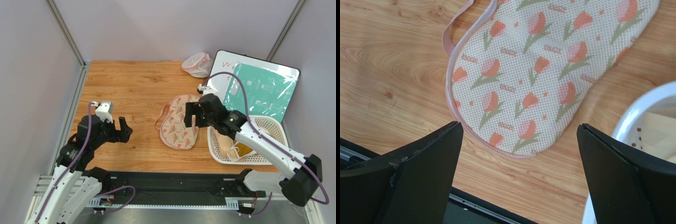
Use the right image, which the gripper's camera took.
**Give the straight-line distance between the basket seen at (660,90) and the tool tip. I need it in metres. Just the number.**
0.141

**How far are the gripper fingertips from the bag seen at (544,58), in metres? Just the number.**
0.150

